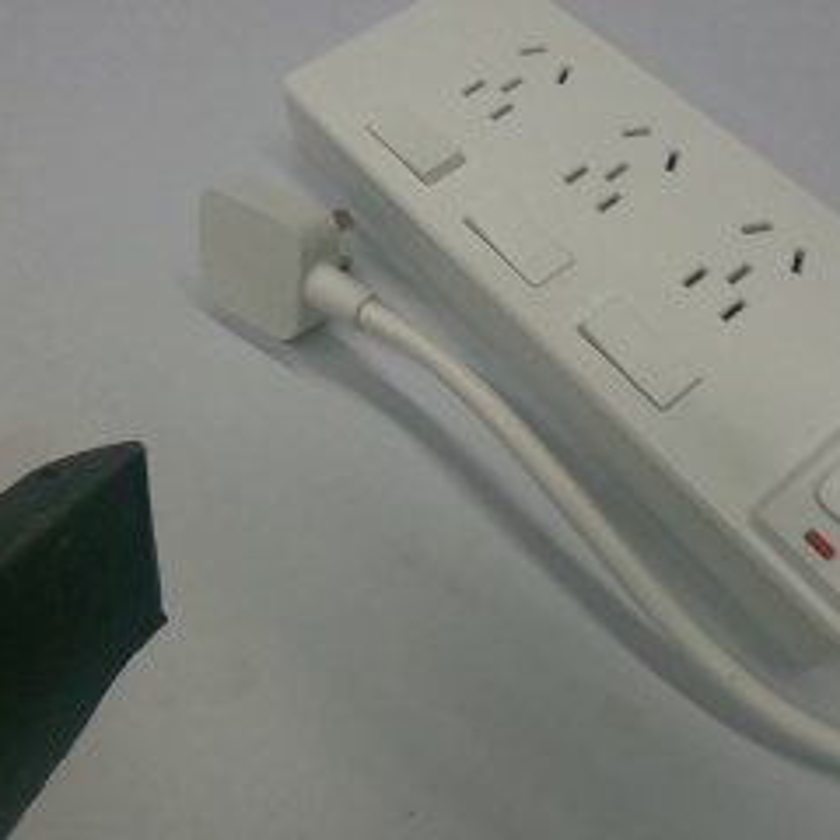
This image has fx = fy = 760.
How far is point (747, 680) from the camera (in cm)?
16.3
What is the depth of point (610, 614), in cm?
18.1
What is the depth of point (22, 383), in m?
0.215
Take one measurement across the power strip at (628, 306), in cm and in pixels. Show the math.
Physical span ≈ 8.9 cm
Edges: (538, 398), (770, 165)
Span in pixels = √((770 − 538)² + (398 − 165)²) = 329 px
